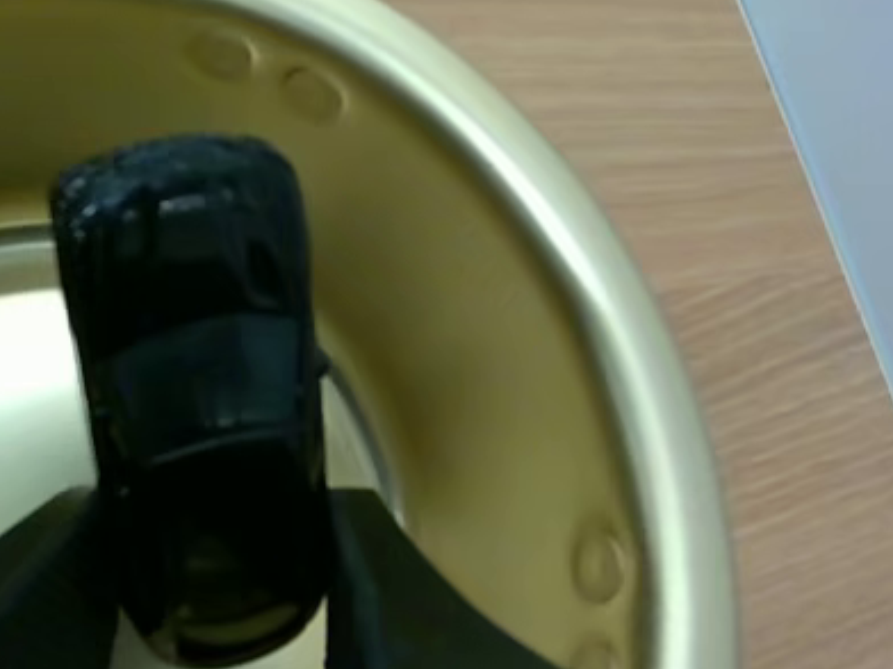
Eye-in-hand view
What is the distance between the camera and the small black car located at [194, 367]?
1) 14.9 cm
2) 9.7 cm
2)
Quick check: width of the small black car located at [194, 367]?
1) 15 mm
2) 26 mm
2)
